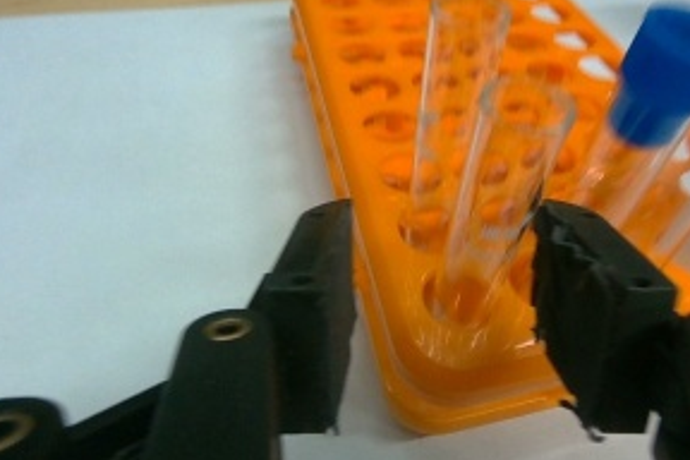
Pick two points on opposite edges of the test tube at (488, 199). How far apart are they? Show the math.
Physical size ≈ 1.4 cm
Endpoints: (460, 188), (531, 217)
Size in the image = √((531 - 460)² + (217 - 188)²) = 77 px
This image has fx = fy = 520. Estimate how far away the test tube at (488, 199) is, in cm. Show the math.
Distance from the camera = focal length · physical size / size in the image = 520 · 1.4 / 77 = 9.5 cm
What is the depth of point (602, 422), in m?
0.08
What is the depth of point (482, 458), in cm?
14.6
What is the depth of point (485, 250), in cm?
9.1
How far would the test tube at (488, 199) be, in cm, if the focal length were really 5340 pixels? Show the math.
Distance from the camera = focal length · physical size / size in the image = 5340 · 1.4 / 77 = 97.1 cm
